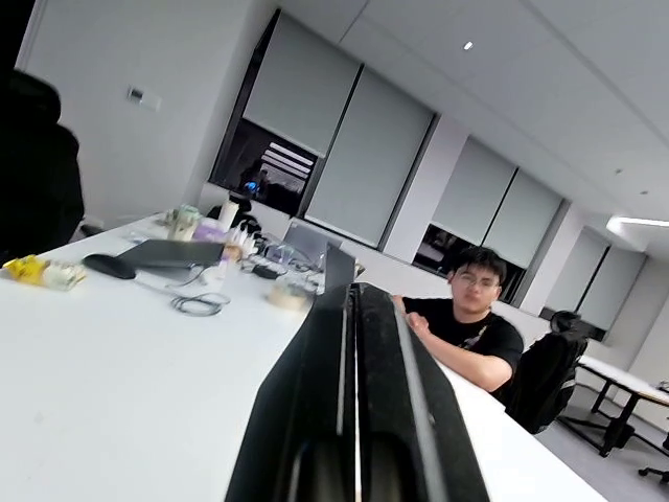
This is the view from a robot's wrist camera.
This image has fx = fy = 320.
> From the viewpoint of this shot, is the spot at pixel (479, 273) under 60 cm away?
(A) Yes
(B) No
(B)
